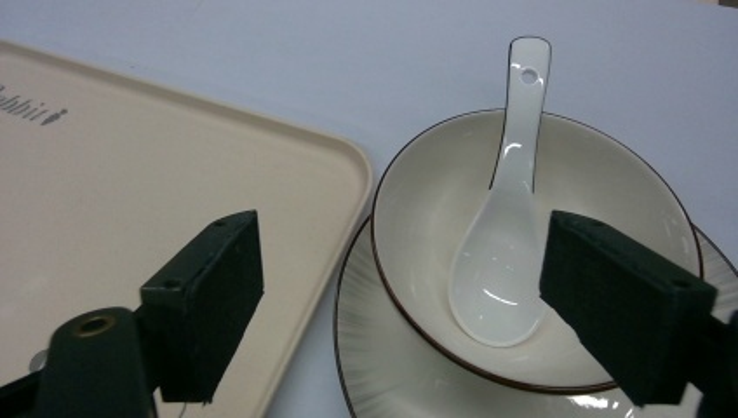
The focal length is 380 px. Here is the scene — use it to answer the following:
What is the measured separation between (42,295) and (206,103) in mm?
152

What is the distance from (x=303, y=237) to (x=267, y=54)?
0.17 meters

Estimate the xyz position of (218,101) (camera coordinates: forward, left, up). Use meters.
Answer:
(0.264, 0.105, 0.075)

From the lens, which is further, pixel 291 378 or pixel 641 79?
pixel 641 79

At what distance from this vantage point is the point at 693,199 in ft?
0.71

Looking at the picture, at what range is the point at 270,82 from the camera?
287mm

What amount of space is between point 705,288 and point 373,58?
26.9cm

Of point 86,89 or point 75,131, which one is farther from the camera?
point 86,89

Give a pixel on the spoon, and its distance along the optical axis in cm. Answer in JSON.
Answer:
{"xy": [509, 216], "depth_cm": 17.4}

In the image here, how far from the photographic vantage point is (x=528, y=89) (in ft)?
0.54

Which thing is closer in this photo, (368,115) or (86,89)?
(368,115)

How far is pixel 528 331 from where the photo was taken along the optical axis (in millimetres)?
175

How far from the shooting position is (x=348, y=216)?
0.733 feet

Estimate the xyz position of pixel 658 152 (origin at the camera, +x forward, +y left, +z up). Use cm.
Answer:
(23.4, -18.1, 3.5)

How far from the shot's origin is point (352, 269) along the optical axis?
182 mm

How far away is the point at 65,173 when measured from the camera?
254 millimetres

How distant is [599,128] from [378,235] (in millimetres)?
190

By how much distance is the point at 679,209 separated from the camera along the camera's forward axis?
0.454 ft
